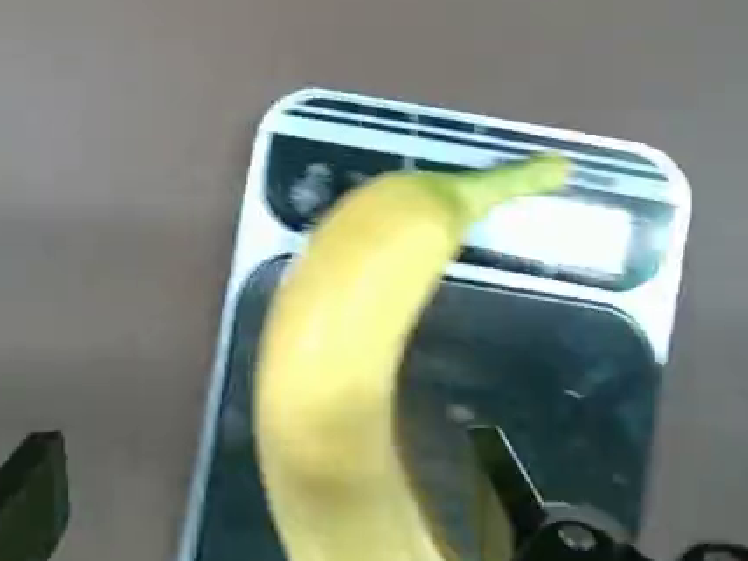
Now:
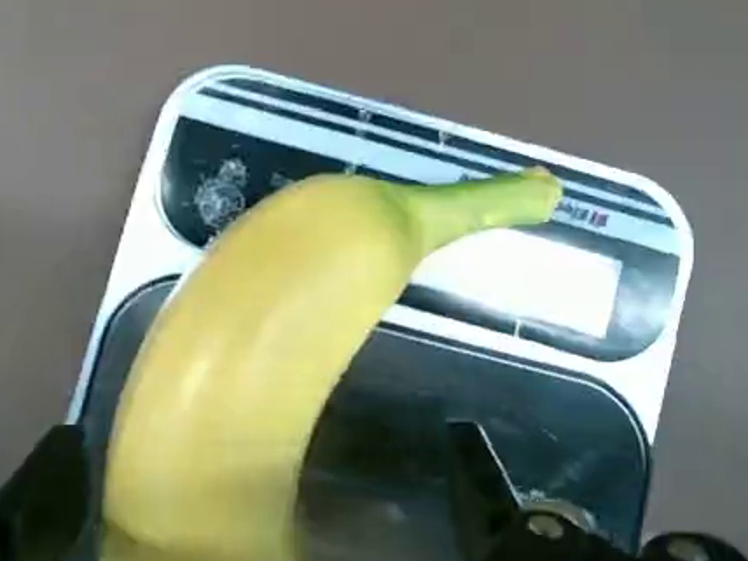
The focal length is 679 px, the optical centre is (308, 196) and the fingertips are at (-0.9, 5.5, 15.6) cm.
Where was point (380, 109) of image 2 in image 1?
[427, 112]
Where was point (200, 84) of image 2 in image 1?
[285, 107]
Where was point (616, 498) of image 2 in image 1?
[634, 395]
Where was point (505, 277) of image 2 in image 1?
[541, 232]
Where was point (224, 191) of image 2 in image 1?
[313, 187]
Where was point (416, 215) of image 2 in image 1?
[460, 198]
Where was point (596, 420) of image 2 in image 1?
[616, 336]
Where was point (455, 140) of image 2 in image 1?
[488, 130]
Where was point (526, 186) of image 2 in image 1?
[543, 166]
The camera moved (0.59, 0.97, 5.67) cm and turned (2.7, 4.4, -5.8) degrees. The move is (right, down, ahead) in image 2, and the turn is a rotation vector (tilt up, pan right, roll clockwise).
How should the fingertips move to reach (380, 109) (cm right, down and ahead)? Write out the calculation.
Match in image 1: (427, 112)
Lens distortion: small
With the camera's turn undone = (427, 112) rotated by (-2.7, -4.4, 5.8) degrees = (380, 155)
Shift in y = 155 - 109 = 46 px
Pixels from centre = 155 - 196 = -41 px
Depth = (focal length · move down - pixels from centre · move ahead) / shift = (679 · 0.97 - (-41) · 5.67) / 46 = (658.63 - (-232.47)) / 46 = 891.1 / 46 = 19.4 cm
Right of the camera = (x - centre x) · depth / focal length = (380 - 308) · 19.4 / 679 = 2.1 cm
Down from the camera = (y - centre y) · depth / focal length = (109 - 196) · 19.4 / 679 = -2.5 cm
From the fingertips = (right, down, depth) - fingertips = (2.1, -2.5, 19.4) - (-0.9, 5.5, 15.6) = (3.0, -8.0, 3.8) cm
Would the fingertips close on that exact spot? no
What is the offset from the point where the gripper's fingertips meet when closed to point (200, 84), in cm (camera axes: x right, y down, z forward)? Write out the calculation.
Match in image 1: (285, 107)
Lens distortion: small
With the camera's turn undone = (285, 107) rotated by (-2.7, -4.4, 5.8) degrees = (240, 134)
Shift in y = 134 - 84 = 50 px
Pixels from centre = 134 - 196 = -62 px
Depth = (focal length · move down - pixels from centre · move ahead) / shift = (679 · 0.97 - (-62) · 5.67) / 50 = (658.63 - (-351.54)) / 50 = 1010.17 / 50 = 20.2 cm
Right of the camera = (x - centre x) · depth / focal length = (200 - 308) · 20.2 / 679 = -3.2 cm
Down from the camera = (y - centre y) · depth / focal length = (84 - 196) · 20.2 / 679 = -3.3 cm
From the fingertips = (right, down, depth) - fingertips = (-3.2, -3.3, 20.2) - (-0.9, 5.5, 15.6) = (-2.3, -8.8, 4.6) cm
Would the fingertips close on that exact spot? no
